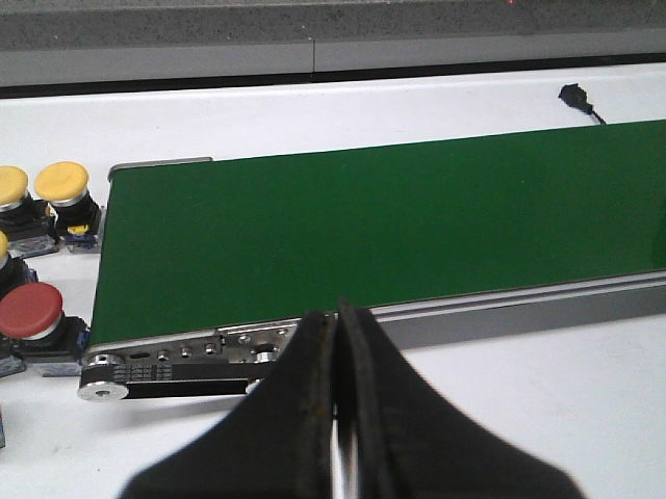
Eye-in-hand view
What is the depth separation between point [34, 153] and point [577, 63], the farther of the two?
roughly 126 millimetres

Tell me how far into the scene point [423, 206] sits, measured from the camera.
roughly 388 millimetres

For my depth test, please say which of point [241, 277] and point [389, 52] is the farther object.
point [389, 52]

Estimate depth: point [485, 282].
roughly 347 millimetres

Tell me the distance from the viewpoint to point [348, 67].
roughly 585 millimetres

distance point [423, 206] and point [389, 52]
roughly 261 millimetres

